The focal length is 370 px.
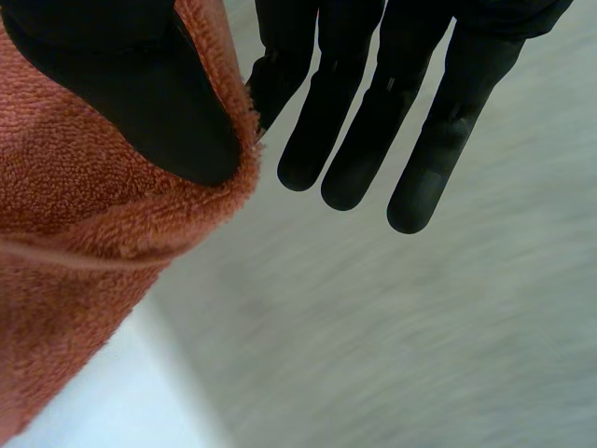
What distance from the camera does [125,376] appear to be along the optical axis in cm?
47.6

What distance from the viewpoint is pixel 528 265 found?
1.660 ft

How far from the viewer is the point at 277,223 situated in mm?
535

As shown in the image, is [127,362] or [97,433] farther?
[127,362]

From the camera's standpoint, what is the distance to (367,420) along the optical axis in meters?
0.543

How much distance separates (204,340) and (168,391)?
86 millimetres

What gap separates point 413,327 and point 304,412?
20.8cm

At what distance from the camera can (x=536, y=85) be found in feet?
1.601

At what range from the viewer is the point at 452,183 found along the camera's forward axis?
1.672 ft

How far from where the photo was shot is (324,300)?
538 mm

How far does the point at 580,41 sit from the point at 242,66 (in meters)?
0.453

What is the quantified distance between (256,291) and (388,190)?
0.791ft

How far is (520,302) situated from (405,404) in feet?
0.723

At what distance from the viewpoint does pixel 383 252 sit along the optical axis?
0.525 meters

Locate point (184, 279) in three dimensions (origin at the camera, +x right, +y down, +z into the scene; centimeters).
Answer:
(-16.7, 8.8, 55.3)

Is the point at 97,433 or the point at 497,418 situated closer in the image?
the point at 97,433

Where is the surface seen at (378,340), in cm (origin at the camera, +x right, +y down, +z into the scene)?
(12.1, 17.4, 53.4)

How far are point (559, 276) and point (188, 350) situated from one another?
0.543 metres

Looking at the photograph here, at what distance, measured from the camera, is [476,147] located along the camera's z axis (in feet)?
1.651

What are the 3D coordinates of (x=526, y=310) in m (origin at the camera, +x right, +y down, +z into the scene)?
(0.323, 0.125, 0.509)
